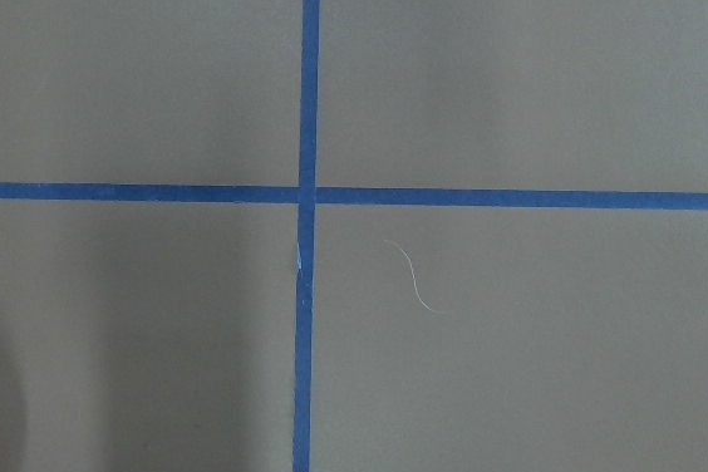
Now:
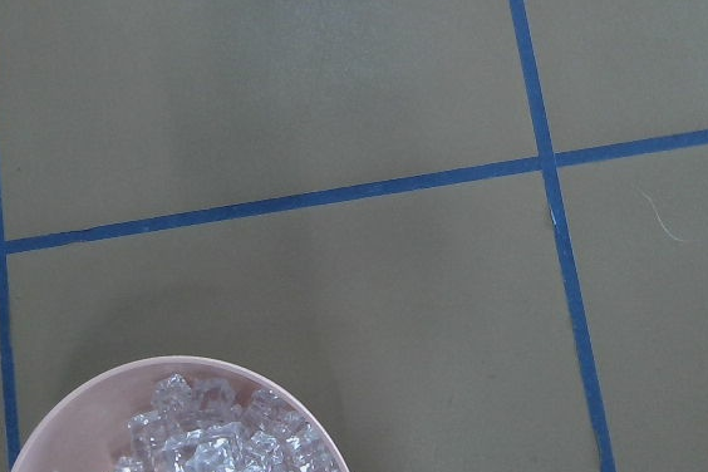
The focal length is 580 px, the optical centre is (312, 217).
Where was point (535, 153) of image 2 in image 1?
[295, 183]
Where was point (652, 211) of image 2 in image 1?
[407, 271]
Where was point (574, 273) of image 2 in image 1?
[309, 325]
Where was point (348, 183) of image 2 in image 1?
[78, 180]
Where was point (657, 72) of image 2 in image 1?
[448, 114]
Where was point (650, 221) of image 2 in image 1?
[403, 282]
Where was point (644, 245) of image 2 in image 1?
[391, 307]
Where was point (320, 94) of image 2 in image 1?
[65, 69]
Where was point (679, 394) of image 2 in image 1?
out of view
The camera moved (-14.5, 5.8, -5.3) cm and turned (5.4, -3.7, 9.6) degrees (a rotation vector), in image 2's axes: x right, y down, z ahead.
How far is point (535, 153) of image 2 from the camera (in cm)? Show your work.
In image 1: (295, 183)
Lens distortion: small
Without the rotation = (295, 183) rotated by (-5.4, 3.7, -9.6) degrees = (331, 238)
Shift in x = 331 - 535 = -204 px
Pixels from centre = 331 - 312 = 19 px
Depth = (focal length × move right - pixels from centre × move ahead) / shift = (580 × (-14.5) - 19 × (-5.3)) / (-204) = (-8410 - (-100.7)) / (-204) = -8309.3 / (-204) = 40.7 cm
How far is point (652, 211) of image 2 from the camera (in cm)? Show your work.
In image 1: (407, 271)
Lens distortion: small
Without the rotation = (407, 271) rotated by (-5.4, 3.7, -9.6) degrees = (460, 307)
Shift in x = 460 - 652 = -192 px
Pixels from centre = 460 - 312 = 148 px
Depth = (focal length × move right - pixels from centre × move ahead) / shift = (580 × (-14.5) - 148 × (-5.3)) / (-192) = (-8410 - (-784.4)) / (-192) = -7625.6 / (-192) = 39.7 cm
